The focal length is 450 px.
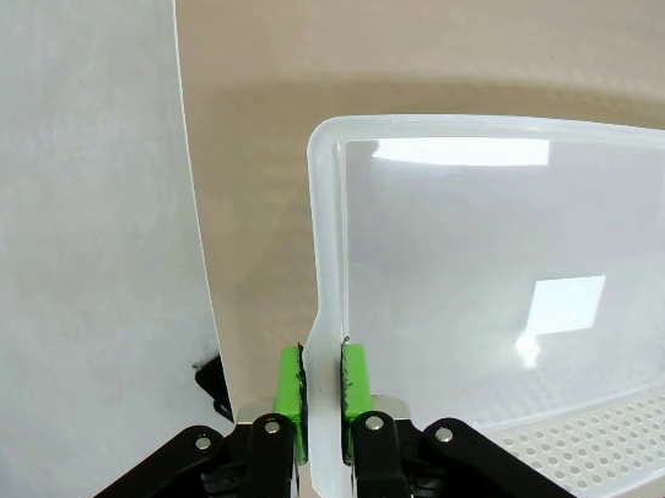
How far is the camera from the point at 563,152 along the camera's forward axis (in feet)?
0.651

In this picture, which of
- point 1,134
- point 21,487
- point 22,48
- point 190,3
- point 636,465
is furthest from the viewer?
point 21,487

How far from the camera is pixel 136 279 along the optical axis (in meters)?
1.182

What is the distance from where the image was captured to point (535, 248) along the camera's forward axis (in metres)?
0.218

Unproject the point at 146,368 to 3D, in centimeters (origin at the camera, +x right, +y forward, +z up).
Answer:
(-59.4, 130.5, -38.3)

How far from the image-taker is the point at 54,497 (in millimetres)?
1590

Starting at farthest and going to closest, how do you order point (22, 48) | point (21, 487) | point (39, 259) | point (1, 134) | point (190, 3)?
point (21, 487) > point (39, 259) > point (1, 134) > point (22, 48) > point (190, 3)

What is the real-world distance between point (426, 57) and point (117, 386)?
1490 millimetres

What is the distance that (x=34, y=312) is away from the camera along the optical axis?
1.206 m

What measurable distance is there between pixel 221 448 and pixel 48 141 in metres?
1.224

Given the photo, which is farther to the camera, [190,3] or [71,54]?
[71,54]

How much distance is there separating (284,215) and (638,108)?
19.6 cm

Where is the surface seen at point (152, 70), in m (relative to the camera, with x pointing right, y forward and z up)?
(-0.436, 0.969, 0.441)

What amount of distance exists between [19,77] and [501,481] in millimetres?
1327

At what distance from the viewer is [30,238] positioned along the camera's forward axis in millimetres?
1111

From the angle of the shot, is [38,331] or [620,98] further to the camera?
[38,331]

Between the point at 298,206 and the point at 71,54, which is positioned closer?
the point at 298,206

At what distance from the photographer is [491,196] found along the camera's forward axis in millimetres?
205

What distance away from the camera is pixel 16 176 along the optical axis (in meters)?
1.035

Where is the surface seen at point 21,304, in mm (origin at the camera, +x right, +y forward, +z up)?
(-1012, 1193, -179)

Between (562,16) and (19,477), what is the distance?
7.961 ft

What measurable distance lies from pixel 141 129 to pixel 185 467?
3.590ft

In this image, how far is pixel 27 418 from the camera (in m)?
1.389
